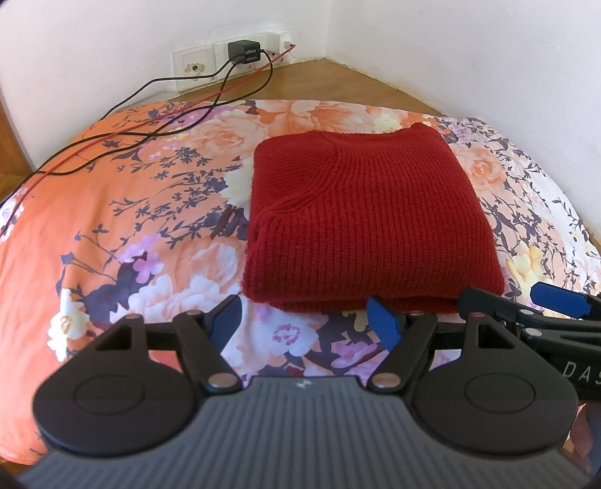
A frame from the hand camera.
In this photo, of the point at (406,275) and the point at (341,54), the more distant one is the point at (341,54).
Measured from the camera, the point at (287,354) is 20.1 centimetres away.
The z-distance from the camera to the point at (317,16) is 56.5 centimetres.
